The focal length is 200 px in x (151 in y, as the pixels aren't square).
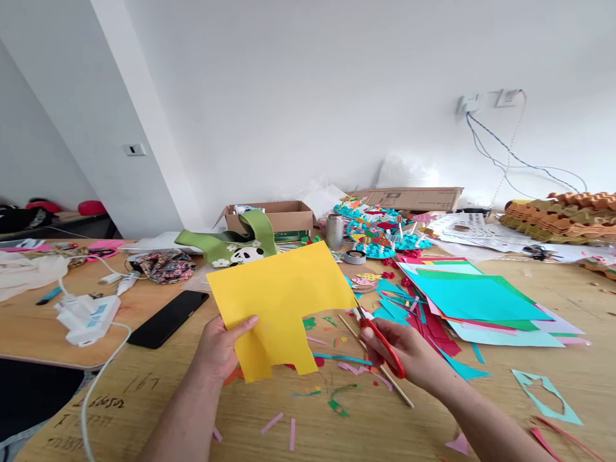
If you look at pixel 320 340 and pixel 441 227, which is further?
pixel 441 227

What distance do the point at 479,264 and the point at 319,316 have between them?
22.45 inches

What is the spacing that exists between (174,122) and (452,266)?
152.1cm

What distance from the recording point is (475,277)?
583 millimetres

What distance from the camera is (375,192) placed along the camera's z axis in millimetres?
1064

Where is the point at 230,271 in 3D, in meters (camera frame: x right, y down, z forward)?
(-0.132, 0.091, 0.330)

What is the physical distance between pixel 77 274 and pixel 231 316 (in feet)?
2.369

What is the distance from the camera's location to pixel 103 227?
1.436 metres

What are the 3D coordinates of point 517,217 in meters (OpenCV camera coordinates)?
(0.905, -0.077, 0.939)

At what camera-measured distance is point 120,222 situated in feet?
4.569

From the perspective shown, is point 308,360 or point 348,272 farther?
point 348,272

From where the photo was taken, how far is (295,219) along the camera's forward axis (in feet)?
2.421

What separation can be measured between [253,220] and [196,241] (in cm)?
16.9

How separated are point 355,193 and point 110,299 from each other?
1142 millimetres

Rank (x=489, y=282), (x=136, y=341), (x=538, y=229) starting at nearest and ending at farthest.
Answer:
1. (x=136, y=341)
2. (x=489, y=282)
3. (x=538, y=229)

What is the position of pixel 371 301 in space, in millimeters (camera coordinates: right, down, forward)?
(149, 226, 497)

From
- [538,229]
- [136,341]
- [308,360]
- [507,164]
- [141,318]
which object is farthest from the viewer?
[507,164]

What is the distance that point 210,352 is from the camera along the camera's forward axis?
260 millimetres

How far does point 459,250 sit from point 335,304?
66.8 centimetres

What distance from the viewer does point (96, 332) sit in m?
0.394

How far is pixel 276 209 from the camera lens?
91.1 centimetres

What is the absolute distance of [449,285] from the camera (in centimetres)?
53.9
